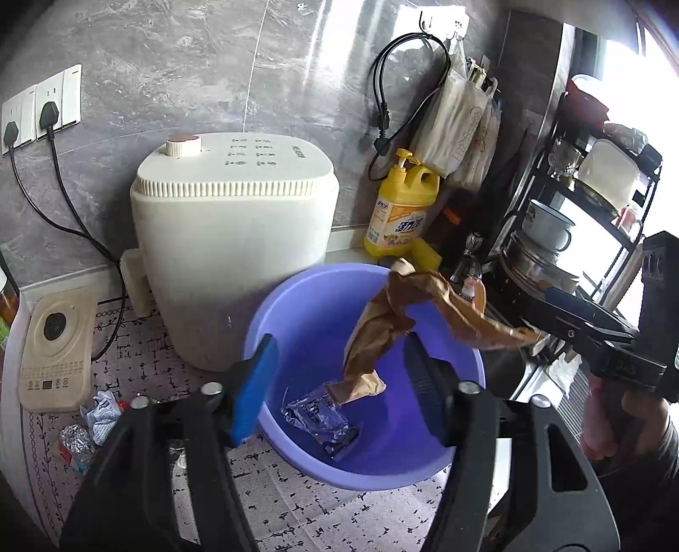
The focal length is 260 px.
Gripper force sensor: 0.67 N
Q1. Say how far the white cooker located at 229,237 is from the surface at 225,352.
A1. Approx. 0.152 m

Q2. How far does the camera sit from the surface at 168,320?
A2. Approx. 0.239 m

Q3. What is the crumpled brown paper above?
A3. The crumpled brown paper is above the purple basin.

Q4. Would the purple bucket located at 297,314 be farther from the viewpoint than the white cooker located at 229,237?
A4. Yes

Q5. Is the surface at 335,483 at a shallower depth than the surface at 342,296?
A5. Yes

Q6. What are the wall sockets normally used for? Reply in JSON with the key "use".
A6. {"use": "supplying electricity to plugged-in appliances"}

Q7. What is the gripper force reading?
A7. 0.67 N

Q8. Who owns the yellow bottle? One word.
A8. Unknown

